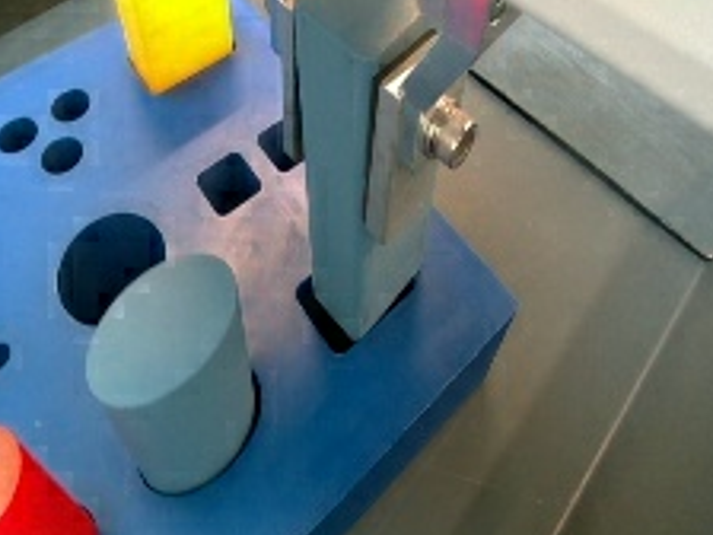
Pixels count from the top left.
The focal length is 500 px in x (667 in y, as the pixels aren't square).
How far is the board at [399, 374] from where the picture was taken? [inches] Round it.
Somewhere near 7 inches.
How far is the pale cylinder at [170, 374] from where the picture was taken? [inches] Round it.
Somewhere near 5 inches.
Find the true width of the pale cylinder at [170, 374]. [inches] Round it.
Maybe 2 inches.
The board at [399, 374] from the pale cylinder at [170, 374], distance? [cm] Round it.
Estimated: 9 centimetres.
